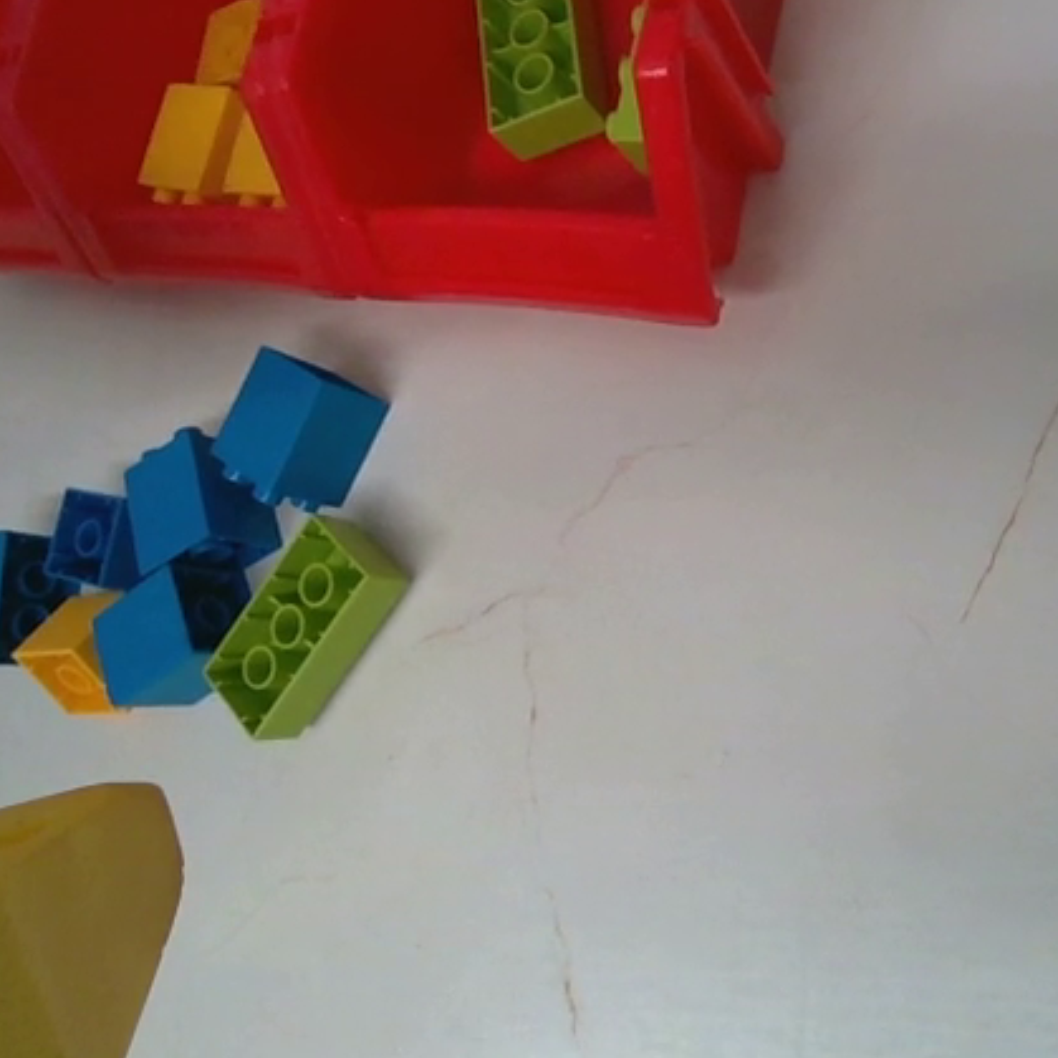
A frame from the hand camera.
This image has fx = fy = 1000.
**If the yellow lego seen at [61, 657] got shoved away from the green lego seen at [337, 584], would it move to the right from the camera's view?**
no

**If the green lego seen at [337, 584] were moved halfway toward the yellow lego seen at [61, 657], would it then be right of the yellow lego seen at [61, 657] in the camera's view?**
yes

